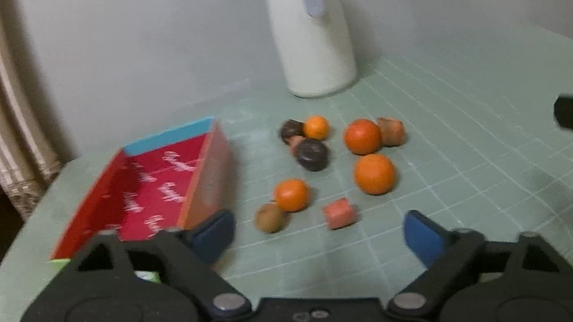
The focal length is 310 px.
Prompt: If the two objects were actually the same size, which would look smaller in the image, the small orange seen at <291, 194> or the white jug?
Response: the white jug

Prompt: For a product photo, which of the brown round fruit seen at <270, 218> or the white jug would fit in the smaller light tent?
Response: the brown round fruit

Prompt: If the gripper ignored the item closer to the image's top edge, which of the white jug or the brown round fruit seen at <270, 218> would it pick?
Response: the brown round fruit

